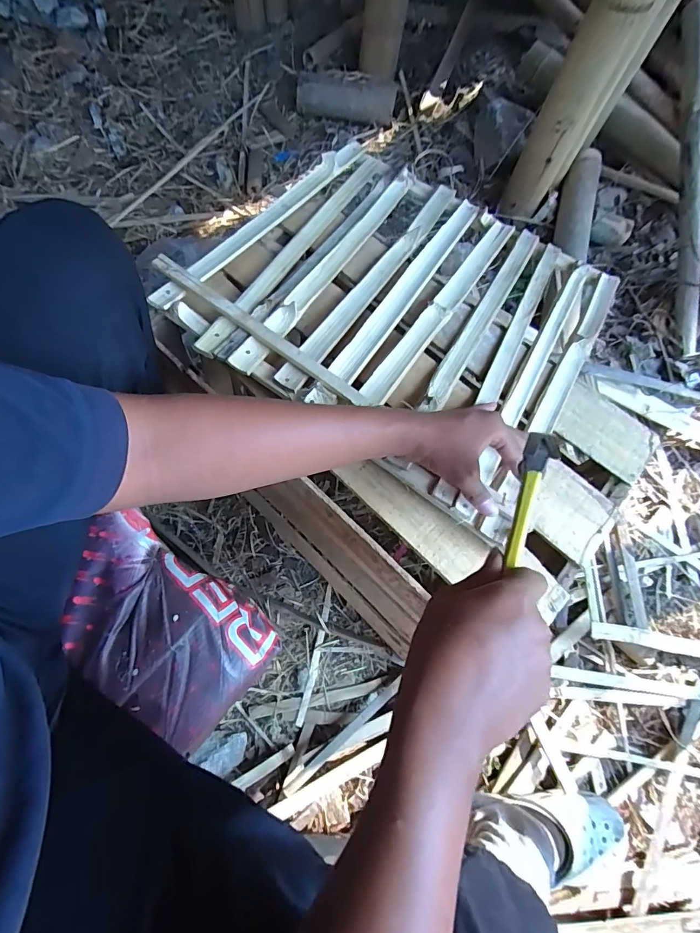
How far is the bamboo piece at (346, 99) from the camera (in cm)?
110.6
